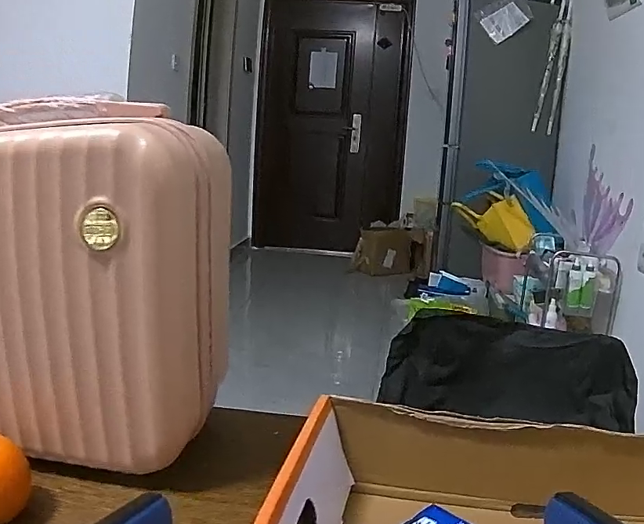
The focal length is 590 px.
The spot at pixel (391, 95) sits 4.55 metres from the camera.
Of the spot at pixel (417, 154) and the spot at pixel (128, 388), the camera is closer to the spot at pixel (128, 388).
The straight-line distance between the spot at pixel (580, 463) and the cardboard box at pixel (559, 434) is 0.03 metres.
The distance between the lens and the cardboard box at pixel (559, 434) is 0.34 metres.
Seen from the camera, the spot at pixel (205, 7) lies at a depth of 3.54 metres.
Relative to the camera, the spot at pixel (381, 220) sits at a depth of 4.78 metres.
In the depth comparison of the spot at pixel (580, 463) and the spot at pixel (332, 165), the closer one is the spot at pixel (580, 463).
